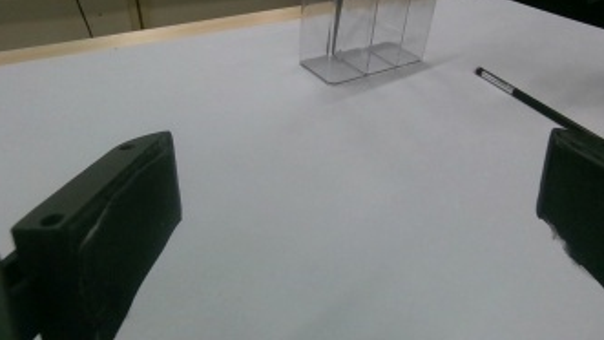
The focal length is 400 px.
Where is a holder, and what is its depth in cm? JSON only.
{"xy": [365, 21], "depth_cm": 34.8}
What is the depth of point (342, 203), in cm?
24.2
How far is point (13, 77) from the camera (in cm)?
33.9
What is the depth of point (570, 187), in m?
0.079
